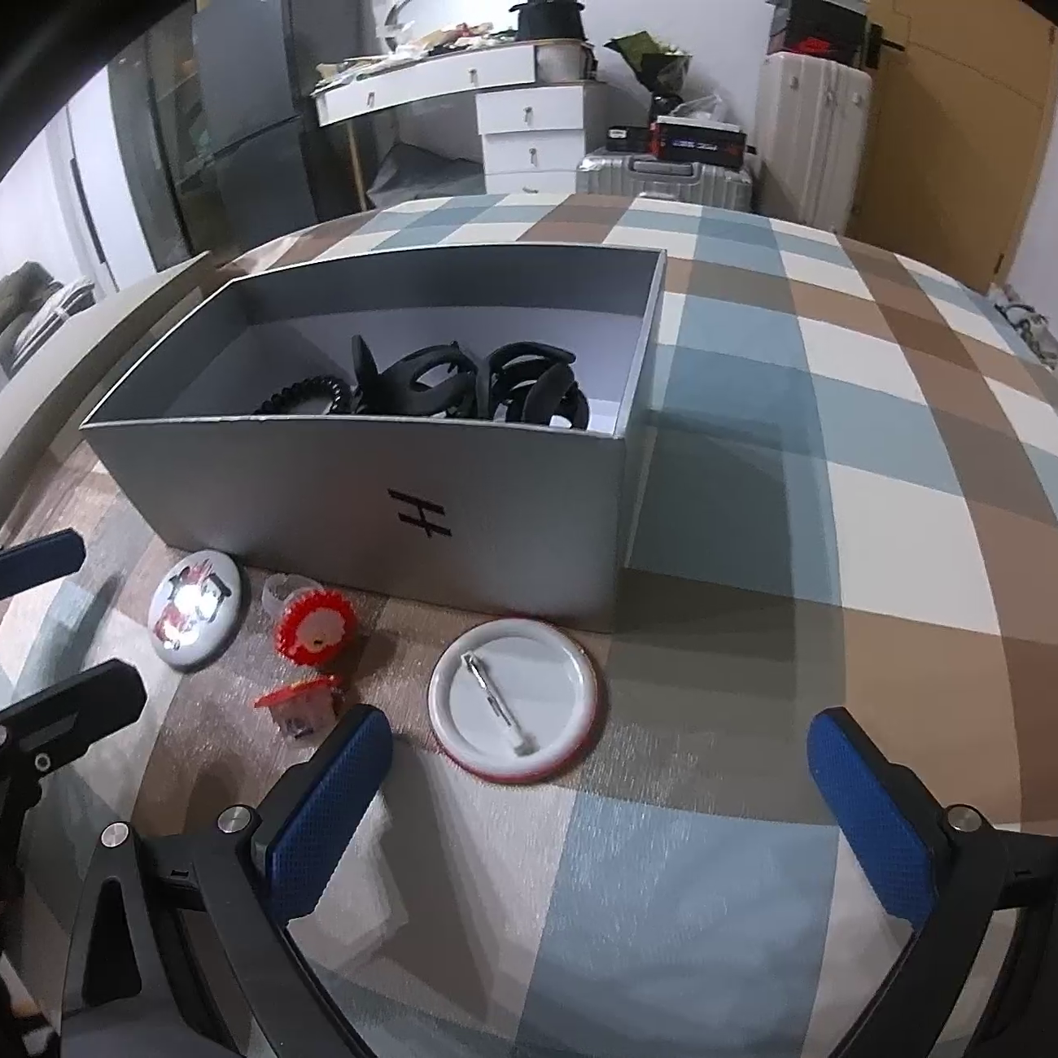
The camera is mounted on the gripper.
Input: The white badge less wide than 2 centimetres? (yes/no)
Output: no
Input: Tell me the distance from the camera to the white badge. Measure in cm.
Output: 11.3
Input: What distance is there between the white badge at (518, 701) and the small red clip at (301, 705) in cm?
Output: 5.3
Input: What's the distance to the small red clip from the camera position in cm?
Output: 10.0
